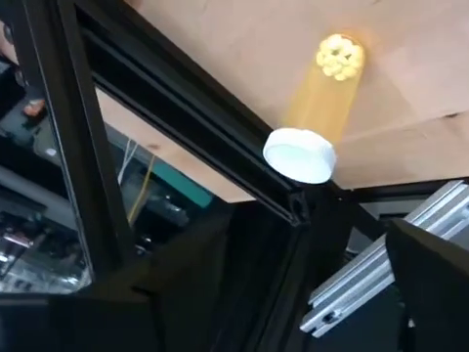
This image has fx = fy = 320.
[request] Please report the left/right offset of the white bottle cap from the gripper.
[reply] My estimate is 0.004 metres to the left.
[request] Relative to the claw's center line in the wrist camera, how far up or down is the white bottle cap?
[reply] 0.024 metres up relative to the gripper axis.
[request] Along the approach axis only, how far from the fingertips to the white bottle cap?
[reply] Looks like 0.018 metres.
